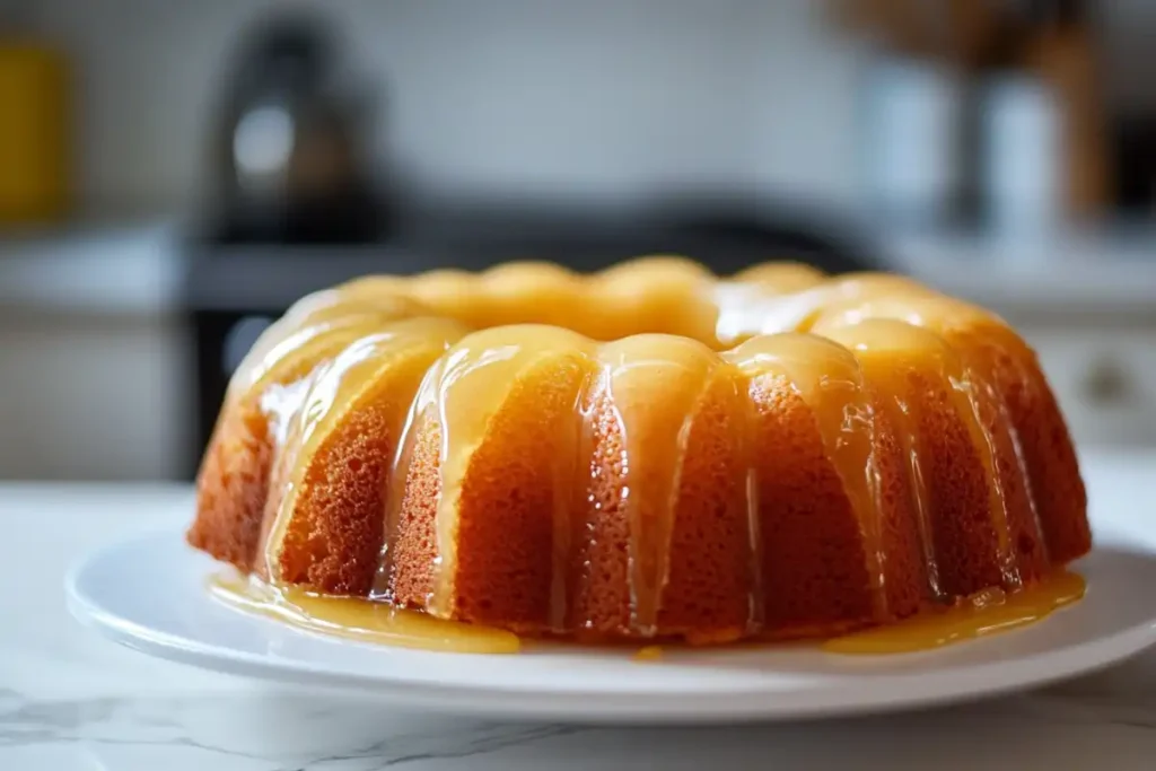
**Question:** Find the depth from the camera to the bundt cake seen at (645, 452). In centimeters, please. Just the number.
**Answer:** 61.4

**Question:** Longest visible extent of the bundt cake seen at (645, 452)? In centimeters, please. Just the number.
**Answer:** 24.0

